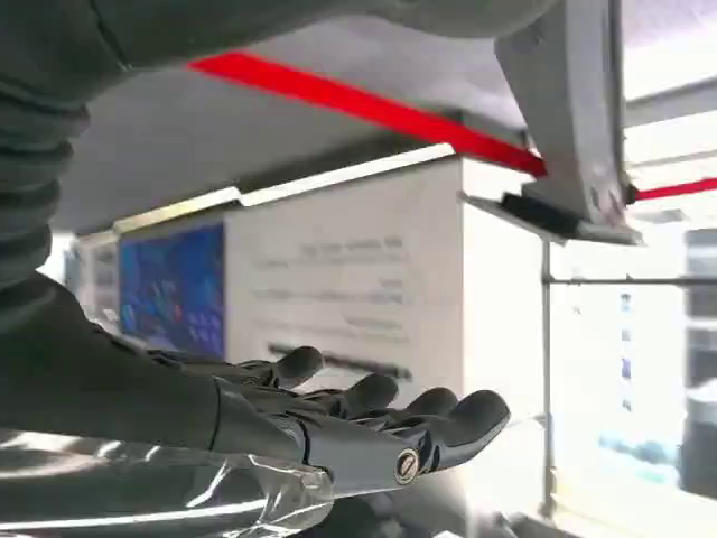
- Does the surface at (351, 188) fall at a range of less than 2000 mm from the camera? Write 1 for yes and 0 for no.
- 0
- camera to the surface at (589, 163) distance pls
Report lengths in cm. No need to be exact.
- It's roughly 110 cm from the lens.
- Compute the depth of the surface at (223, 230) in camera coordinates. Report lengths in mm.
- Roughly 5546 mm.
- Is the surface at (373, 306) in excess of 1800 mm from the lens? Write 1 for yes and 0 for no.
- 1
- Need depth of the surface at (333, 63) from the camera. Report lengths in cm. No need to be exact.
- Roughly 256 cm from the viewpoint.
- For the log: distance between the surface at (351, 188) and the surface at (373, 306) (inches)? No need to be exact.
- Looks like 40 in.
